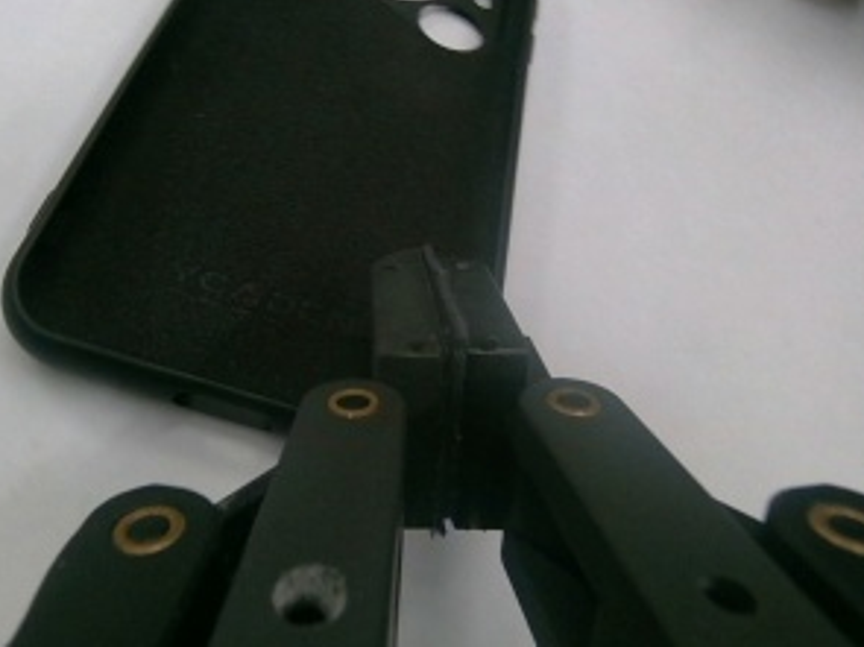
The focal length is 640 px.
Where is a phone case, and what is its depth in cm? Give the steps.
Location: (300, 150)
Edge pixels: (87, 146), (511, 199)
Size in the image = sqrt((511 - 87)^2 + (199 - 146)^2) = 427 px
True size ≈ 8.5 cm
Depth = focal length * true size / size in the image = 640 * 8.5 / 427 = 12.7 cm
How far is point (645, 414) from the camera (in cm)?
11.9
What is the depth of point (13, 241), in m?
0.108
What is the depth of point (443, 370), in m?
0.074
